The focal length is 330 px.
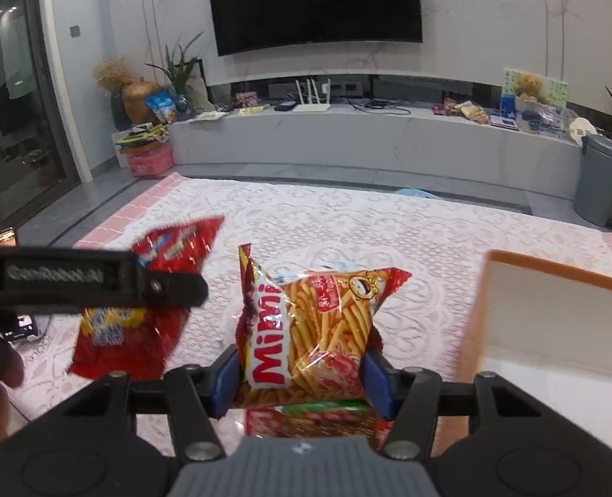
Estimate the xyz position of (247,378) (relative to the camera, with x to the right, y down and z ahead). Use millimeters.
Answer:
(-22, 49, 122)

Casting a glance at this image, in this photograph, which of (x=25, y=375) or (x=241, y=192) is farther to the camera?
(x=241, y=192)

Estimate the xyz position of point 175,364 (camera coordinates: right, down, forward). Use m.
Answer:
(-0.143, 0.125, 0.340)

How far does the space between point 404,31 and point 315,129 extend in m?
0.73

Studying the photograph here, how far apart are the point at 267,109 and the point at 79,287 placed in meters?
2.06

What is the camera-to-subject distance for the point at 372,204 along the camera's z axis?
593 mm

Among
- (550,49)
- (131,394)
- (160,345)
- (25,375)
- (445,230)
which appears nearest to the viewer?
(131,394)

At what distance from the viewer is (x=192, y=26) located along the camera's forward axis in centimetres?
183.8

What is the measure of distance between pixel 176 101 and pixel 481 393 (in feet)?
8.07

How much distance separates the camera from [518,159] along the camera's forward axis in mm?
1436

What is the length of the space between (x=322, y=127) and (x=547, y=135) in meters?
1.19

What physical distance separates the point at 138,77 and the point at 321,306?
9.117 ft

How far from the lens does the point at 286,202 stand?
0.63 metres

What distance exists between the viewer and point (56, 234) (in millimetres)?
1691

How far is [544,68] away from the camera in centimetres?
131.2

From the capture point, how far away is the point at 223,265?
48.6cm

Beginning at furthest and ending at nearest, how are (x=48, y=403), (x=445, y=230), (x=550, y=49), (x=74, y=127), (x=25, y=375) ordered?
(x=74, y=127)
(x=550, y=49)
(x=445, y=230)
(x=25, y=375)
(x=48, y=403)

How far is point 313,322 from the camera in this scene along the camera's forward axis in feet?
0.43

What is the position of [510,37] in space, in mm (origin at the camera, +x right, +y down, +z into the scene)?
(1069, -1140, 1305)

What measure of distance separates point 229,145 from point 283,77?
542mm

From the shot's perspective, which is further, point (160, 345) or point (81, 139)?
point (81, 139)

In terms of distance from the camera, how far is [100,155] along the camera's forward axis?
2.44 m

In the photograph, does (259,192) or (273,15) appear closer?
(259,192)
